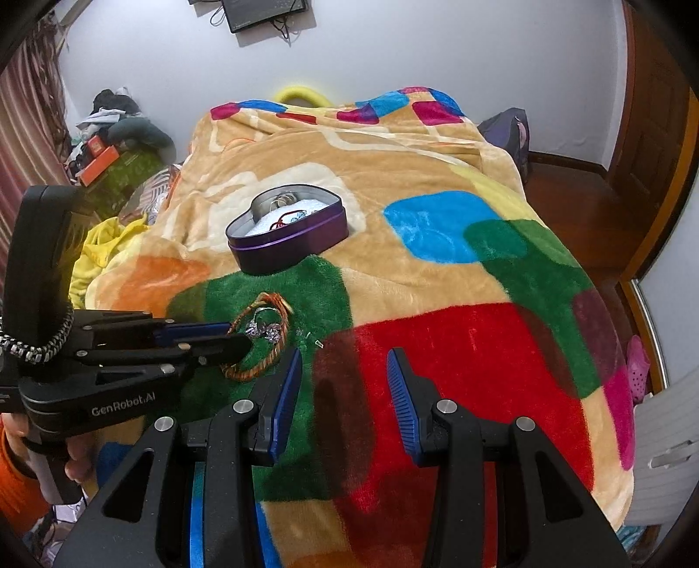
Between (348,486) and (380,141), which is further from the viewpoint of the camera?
(380,141)

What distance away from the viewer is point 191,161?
1.885 feet

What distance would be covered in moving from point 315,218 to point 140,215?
1039 mm

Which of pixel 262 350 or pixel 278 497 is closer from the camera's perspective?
pixel 278 497

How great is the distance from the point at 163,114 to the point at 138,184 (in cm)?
48.2

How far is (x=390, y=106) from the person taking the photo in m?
0.586

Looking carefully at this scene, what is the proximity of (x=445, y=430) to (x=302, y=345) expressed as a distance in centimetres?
10.9

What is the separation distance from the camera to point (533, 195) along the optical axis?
1.067 m

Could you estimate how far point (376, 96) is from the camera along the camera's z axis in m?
1.132

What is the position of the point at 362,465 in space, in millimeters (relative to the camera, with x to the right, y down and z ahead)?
(11, 86, 111)

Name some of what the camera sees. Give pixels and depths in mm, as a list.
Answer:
- fuzzy blanket (437, 271): 178 mm
- tiny silver earring (318, 344): 163 mm

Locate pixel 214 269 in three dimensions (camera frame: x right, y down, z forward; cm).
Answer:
(-11.9, -1.8, 23.6)

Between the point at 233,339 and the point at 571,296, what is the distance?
0.815 feet

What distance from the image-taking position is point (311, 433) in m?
0.125

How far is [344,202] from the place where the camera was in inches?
10.46

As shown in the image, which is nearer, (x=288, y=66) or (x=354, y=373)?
(x=354, y=373)

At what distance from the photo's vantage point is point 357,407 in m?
0.132

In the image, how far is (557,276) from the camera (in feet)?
0.543
